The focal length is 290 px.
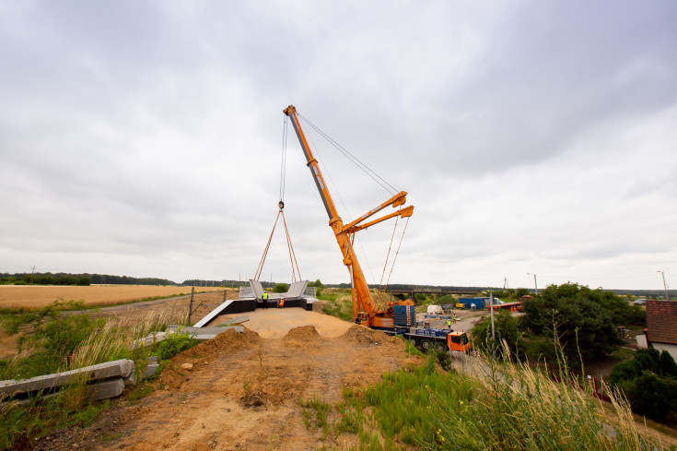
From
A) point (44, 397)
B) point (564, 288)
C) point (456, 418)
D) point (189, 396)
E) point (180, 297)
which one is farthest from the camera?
point (180, 297)

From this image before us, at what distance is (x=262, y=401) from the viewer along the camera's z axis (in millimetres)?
6527

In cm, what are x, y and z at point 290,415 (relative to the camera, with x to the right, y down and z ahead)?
(-100, 396, 613)

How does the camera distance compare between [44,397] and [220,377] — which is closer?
[44,397]

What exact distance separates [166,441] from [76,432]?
156 centimetres

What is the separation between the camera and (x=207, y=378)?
791cm

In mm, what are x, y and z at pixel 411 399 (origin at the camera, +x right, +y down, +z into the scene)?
(1644, 3932, 6645)

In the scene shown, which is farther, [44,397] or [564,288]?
[564,288]

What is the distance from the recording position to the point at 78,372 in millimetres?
5949

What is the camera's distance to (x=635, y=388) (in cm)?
1688

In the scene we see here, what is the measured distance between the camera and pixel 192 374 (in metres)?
8.12

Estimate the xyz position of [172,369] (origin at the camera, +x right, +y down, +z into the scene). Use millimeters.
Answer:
(-4509, 3908, 8000)

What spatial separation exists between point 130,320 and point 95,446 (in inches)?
621

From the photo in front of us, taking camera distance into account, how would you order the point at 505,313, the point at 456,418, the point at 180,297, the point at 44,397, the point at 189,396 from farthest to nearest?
the point at 180,297 → the point at 505,313 → the point at 189,396 → the point at 44,397 → the point at 456,418

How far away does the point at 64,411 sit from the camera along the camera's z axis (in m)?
5.39

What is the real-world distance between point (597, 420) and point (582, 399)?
43cm

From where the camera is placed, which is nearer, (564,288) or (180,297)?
(564,288)

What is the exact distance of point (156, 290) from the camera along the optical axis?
249 ft

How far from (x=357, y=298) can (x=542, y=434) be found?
18094 mm

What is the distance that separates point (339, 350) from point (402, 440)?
238 inches

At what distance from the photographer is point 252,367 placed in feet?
28.5

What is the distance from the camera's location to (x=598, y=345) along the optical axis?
2431 cm

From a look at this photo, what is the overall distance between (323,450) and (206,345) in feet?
22.0
